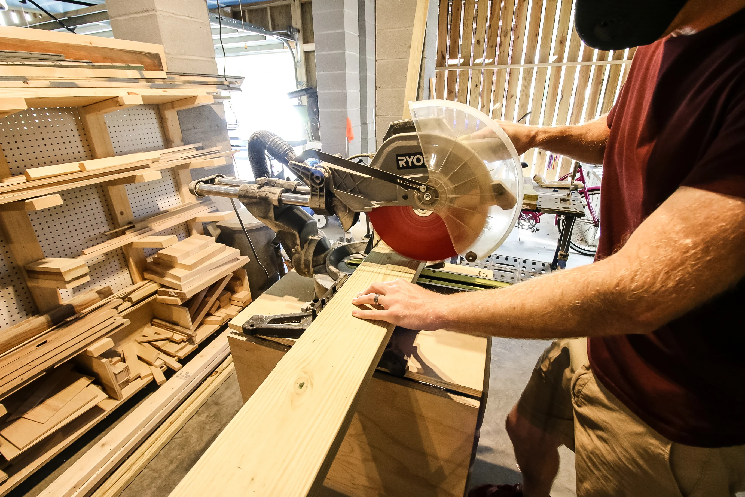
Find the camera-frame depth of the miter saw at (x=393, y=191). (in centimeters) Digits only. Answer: 85.3
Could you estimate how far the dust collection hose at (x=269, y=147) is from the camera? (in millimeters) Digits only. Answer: 1175
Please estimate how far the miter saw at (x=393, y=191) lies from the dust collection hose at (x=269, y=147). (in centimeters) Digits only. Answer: 49.6
